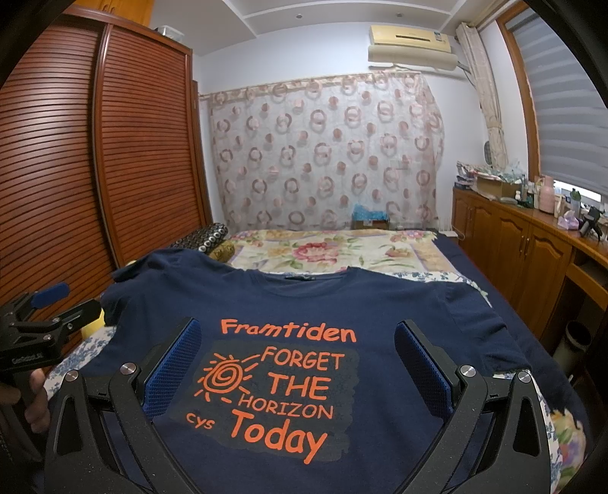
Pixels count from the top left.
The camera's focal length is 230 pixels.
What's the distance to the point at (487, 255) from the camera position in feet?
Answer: Roughly 4.4 ft.
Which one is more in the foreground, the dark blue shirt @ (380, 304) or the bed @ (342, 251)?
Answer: The dark blue shirt.
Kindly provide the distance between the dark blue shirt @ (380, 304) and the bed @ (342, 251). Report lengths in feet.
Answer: Roughly 3.1 ft.
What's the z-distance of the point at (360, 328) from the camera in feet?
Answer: Roughly 1.0 ft.
